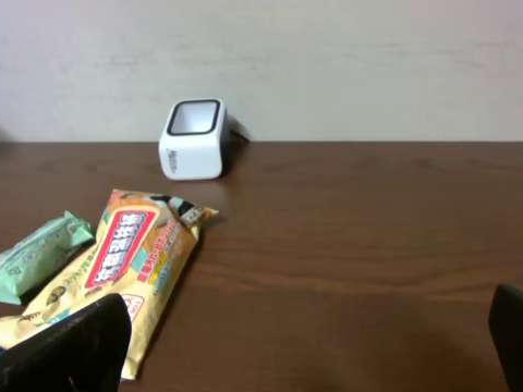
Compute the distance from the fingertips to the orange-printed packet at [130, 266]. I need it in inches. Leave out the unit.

10.1

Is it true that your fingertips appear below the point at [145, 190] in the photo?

yes

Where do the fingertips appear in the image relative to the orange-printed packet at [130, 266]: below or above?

below

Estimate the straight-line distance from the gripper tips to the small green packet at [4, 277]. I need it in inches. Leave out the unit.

13.7

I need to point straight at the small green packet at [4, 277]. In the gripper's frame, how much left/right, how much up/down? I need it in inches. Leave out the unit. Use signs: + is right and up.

-10.6, -5.0

